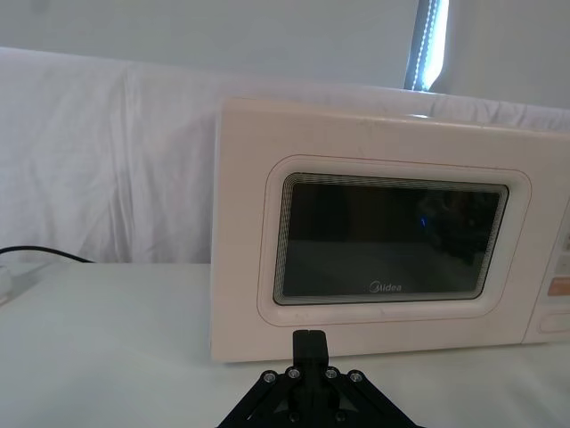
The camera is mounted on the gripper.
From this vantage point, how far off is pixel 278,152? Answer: 27.3 centimetres.
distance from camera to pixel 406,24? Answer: 82.8 centimetres.
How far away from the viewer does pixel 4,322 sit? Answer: 38.0 centimetres.
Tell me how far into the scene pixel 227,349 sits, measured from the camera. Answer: 32.1 centimetres.
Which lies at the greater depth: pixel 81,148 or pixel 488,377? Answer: Pixel 81,148.
